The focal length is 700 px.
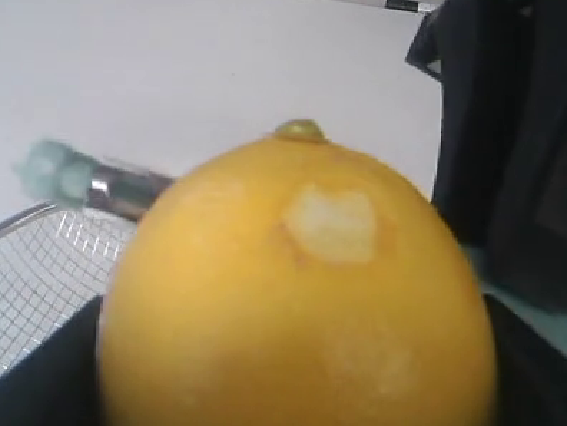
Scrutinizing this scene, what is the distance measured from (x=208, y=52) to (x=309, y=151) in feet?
1.891

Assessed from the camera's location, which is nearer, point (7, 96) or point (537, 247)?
point (537, 247)

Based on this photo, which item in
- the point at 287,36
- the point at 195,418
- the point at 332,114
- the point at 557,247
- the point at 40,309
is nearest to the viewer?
the point at 195,418

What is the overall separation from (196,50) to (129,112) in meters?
0.113

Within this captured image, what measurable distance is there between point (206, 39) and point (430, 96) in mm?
223

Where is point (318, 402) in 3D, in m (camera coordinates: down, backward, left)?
(0.021, -0.083, -0.004)

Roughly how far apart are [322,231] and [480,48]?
0.084 m

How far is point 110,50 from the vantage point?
2.145 ft

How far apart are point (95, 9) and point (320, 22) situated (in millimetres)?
232

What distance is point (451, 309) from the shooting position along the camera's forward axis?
92 millimetres

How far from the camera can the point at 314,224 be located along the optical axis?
8.9 cm

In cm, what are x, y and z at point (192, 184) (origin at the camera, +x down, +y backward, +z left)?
(-0.4, -9.9, 1.3)

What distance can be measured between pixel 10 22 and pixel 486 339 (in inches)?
27.49

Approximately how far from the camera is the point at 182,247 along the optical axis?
9.1 centimetres

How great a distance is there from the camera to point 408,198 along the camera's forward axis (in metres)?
0.099

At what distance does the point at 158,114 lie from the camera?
57.7 centimetres

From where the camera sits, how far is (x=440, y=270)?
94 mm

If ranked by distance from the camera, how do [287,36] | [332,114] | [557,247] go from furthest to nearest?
[287,36] → [332,114] → [557,247]

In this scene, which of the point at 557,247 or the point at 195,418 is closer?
the point at 195,418

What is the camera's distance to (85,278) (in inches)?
15.81

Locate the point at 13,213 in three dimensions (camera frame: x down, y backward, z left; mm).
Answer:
(0, -483, 183)

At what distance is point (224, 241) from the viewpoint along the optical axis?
0.292 feet
